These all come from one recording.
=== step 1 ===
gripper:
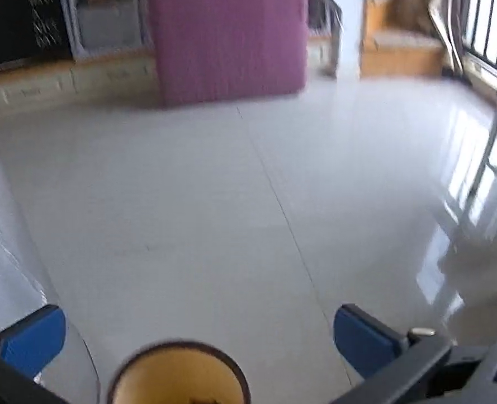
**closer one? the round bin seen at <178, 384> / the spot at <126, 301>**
The round bin seen at <178, 384>.

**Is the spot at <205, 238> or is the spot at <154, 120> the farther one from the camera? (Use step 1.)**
The spot at <154, 120>.

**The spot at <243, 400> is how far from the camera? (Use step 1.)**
0.65 m.

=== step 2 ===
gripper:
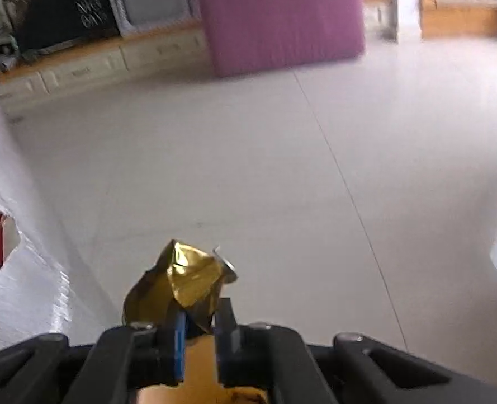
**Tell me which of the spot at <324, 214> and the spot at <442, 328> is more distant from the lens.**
The spot at <324, 214>.

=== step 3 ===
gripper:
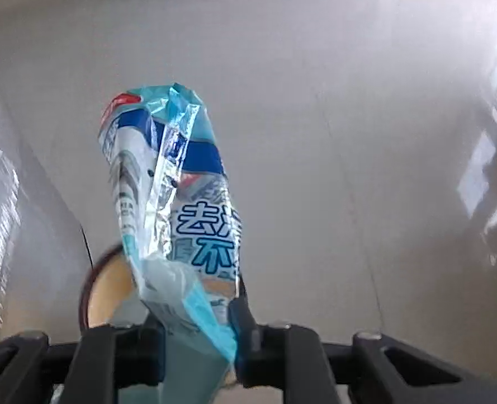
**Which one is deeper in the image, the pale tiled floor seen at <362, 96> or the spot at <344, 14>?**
The spot at <344, 14>.

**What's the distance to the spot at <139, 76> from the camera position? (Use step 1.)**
2.06 m.

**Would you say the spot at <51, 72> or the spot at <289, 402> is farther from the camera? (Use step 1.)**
The spot at <51, 72>.

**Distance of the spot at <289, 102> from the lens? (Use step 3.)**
1.19 m.

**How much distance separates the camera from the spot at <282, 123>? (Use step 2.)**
1.57 m.

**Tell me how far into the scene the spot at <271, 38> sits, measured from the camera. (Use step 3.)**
1.40 m.

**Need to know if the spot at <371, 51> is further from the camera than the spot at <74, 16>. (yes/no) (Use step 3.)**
No.

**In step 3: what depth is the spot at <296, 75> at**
1.27 m.

